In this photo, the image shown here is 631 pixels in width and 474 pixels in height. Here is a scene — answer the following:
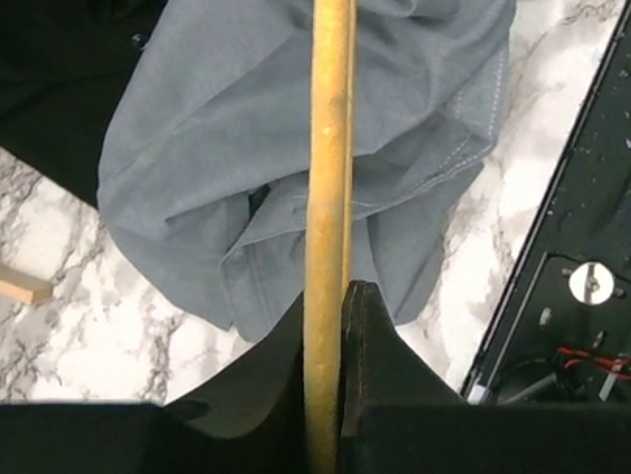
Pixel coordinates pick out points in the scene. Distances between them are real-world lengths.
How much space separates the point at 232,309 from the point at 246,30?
0.693 ft

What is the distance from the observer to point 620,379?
1.333 ft

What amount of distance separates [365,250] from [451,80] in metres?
0.137

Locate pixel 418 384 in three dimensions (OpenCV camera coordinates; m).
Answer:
(0.014, 0.020, 0.083)

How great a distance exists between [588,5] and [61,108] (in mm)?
380

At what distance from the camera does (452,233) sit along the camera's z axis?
42.3 cm

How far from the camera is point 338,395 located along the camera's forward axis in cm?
8.0

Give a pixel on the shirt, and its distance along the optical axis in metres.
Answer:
[380, 41], 0.303 metres

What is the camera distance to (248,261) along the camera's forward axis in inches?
17.61

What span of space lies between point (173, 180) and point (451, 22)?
0.642ft

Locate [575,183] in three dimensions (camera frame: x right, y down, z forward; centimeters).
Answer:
(17.5, -3.6, 39.5)

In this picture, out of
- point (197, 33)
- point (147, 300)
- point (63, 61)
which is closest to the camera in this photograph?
point (197, 33)

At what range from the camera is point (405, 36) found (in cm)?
29.6

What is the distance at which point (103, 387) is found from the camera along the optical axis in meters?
0.518

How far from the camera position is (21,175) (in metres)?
0.502

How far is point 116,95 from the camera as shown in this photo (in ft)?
1.499

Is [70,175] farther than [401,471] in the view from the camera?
Yes

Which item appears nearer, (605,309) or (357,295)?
(357,295)
